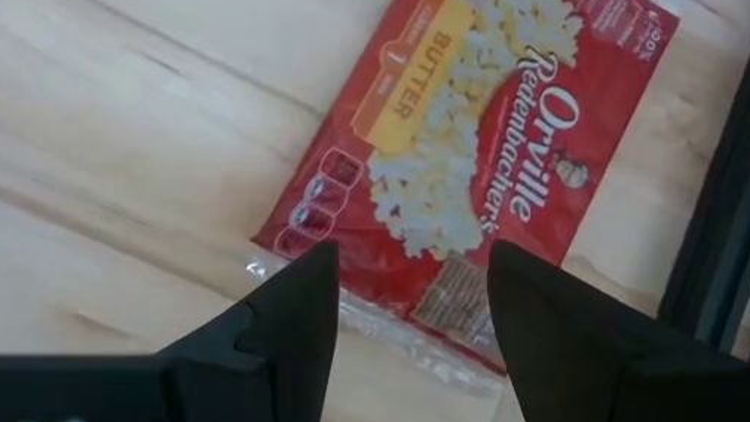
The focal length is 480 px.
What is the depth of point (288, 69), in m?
0.169
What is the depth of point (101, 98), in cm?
15.7
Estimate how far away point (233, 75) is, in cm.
16.5
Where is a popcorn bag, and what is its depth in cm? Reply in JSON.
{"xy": [484, 153], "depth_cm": 17.0}
